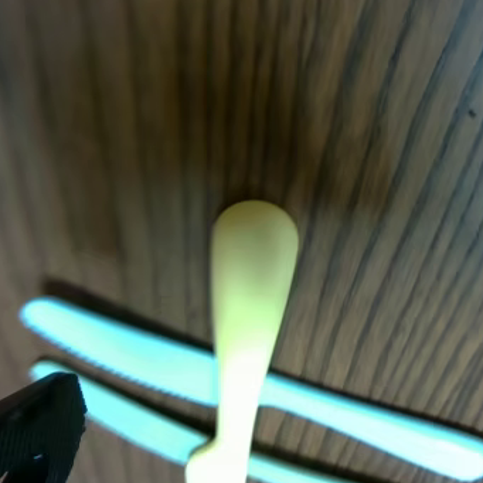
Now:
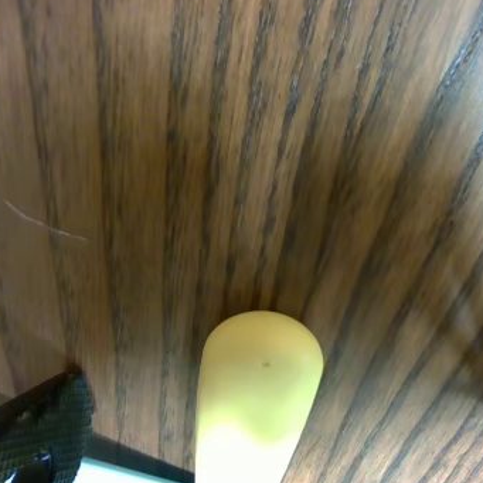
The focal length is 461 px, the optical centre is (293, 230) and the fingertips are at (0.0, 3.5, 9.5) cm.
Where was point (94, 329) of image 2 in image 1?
[135, 223]
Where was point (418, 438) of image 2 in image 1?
[381, 304]
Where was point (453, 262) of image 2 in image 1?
[384, 158]
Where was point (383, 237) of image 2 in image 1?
[331, 141]
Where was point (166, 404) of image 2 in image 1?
[190, 285]
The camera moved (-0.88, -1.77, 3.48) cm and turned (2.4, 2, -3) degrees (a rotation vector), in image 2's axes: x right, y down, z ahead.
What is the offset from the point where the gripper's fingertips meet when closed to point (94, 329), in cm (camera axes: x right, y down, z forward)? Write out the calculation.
Match in image 1: (135, 223)
Lens distortion: small
Without the rotation = (135, 223) rotated by (-2.4, -2, 3) degrees = (117, 234)
Shift in y = 234 - 329 = -95 px
Pixels from centre = 234 - 230 = 4 px
Depth = (focal length * move down - pixels from centre * move ahead) / shift = (461 * (-1.77) - 4 * 3.48) / (-95) = (-815.97 - 13.92) / (-95) = -829.89 / (-95) = 8.7 cm
Right of the camera = (x - centre x) * depth / focal length = (94 - 293) * 8.7 / 461 = -3.8 cm
Down from the camera = (y - centre y) * depth / focal length = (329 - 230) * 8.7 / 461 = 1.9 cm
From the fingertips = (right, down, depth) - fingertips = (-3.8, 1.9, 8.7) - (0.0, 3.5, 9.5) = (-3.8, -1.6, -0.8) cm
Between the fingers? maybe
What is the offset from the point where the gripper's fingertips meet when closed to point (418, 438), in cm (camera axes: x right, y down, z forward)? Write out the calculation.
Match in image 1: (381, 304)
Lens distortion: small
Without the rotation = (381, 304) rotated by (-2.4, -2, 3) degrees = (361, 328)
Shift in y = 328 - 438 = -110 px
Pixels from centre = 328 - 230 = 98 px
Depth = (focal length * move down - pixels from centre * move ahead) / shift = (461 * (-1.77) - 98 * 3.48) / (-110) = (-815.97 - 341.04) / (-110) = -1157.01 / (-110) = 10.5 cm
Right of the camera = (x - centre x) * depth / focal length = (418 - 293) * 10.5 / 461 = 2.8 cm
Down from the camera = (y - centre y) * depth / focal length = (438 - 230) * 10.5 / 461 = 4.7 cm
From the fingertips = (right, down, depth) - fingertips = (2.8, 4.7, 10.5) - (0.0, 3.5, 9.5) = (2.8, 1.2, 1.0) cm
Between the fingers? maybe
